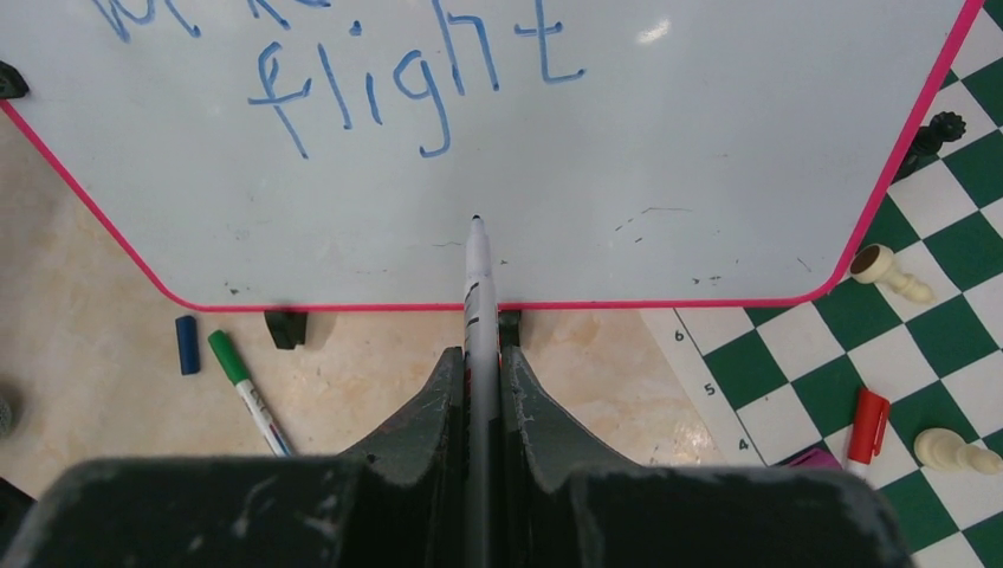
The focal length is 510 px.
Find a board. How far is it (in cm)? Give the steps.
Location: (283, 139)
Edge pixels: (45, 155), (903, 155)
Size in pixels = 903 - 45 = 858 px
True size ≈ 43.9 cm
Depth = focal length × true size / size in pixels = 510 × 43.9 / 858 = 26.1 cm
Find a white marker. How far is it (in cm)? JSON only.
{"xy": [478, 302], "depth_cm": 15.0}
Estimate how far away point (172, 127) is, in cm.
26.3
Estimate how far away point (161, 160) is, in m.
0.277
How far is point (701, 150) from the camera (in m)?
0.238
